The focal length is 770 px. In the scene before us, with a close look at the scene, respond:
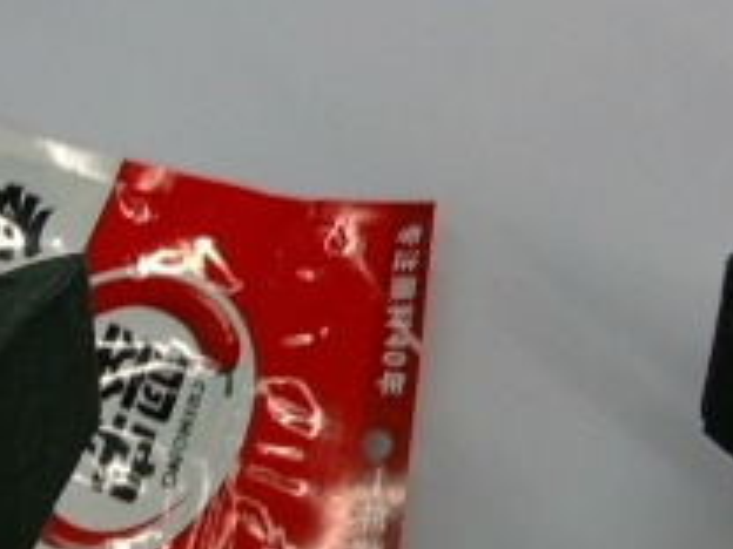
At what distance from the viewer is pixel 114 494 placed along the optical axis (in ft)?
0.601

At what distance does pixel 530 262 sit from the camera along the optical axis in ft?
0.851

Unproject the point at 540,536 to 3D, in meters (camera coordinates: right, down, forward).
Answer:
(0.047, 0.071, 0.213)

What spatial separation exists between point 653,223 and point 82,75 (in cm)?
20.9

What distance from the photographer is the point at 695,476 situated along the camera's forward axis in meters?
0.233

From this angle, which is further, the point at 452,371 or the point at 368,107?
the point at 368,107

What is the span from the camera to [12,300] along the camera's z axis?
0.257 feet

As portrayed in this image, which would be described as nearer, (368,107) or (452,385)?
(452,385)

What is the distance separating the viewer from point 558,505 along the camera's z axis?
0.219 m

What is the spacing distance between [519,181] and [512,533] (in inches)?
4.85

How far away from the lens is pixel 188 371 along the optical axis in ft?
0.671

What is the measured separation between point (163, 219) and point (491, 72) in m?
0.147

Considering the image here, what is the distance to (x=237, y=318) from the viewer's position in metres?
0.216

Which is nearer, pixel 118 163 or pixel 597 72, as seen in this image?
pixel 118 163

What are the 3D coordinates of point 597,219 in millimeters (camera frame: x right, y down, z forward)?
(82, -20, 276)

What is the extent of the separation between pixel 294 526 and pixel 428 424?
2.11 inches

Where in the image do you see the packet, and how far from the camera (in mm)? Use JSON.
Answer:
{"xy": [262, 350], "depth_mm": 211}

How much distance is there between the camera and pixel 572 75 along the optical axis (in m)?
0.312
